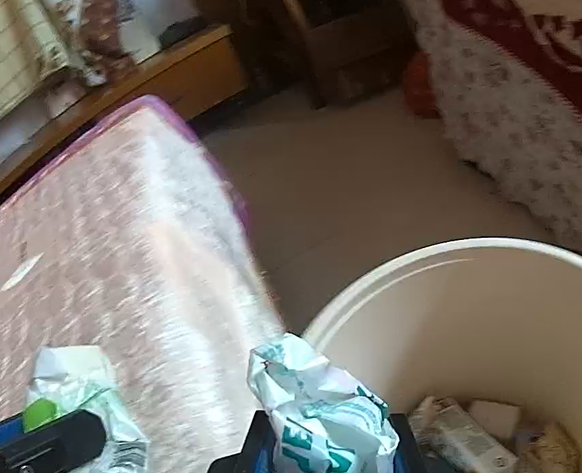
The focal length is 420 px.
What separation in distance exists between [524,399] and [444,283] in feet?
0.634

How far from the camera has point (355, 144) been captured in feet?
3.858

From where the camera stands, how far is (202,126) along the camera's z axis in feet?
5.532

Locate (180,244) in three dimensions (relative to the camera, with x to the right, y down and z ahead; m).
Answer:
(-0.085, 0.004, 0.316)

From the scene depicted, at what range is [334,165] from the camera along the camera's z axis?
1136mm

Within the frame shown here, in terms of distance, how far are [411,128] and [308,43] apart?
16.95 inches

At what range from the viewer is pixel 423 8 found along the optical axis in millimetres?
676

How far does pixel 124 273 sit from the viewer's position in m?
0.285

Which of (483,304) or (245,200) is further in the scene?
(245,200)

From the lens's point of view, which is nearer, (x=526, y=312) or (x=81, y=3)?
(x=526, y=312)

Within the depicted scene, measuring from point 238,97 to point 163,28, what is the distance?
453 mm

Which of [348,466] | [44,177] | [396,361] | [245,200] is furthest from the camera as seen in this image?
[245,200]

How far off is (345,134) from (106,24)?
0.973 meters

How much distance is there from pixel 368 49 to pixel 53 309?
1.284m

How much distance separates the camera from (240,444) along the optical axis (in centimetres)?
17.4

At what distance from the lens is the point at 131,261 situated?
0.293 meters

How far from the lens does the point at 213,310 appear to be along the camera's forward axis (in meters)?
0.282

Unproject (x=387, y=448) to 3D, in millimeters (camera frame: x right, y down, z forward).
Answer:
(23, 51, 90)

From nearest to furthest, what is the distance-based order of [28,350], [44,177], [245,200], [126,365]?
[126,365] → [28,350] → [44,177] → [245,200]

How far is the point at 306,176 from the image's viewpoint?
1152 mm

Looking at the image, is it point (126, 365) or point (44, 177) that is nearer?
point (126, 365)

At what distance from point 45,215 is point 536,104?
695 mm

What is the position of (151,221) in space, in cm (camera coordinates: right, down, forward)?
(-11.3, -1.5, 32.8)
